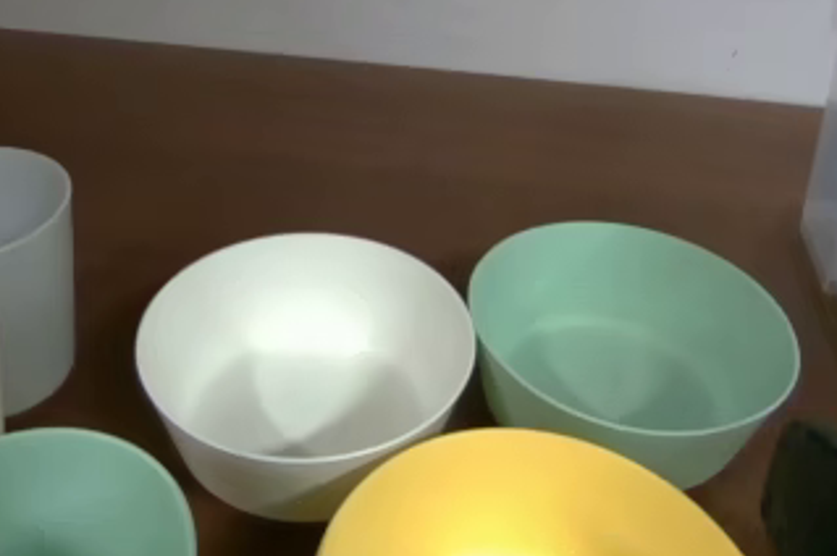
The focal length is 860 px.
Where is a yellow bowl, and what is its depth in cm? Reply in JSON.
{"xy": [510, 533], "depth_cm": 26.6}
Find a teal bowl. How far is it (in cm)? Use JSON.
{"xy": [638, 344], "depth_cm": 36.6}
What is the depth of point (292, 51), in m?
0.643
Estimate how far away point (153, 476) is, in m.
0.203
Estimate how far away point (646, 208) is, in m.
0.472
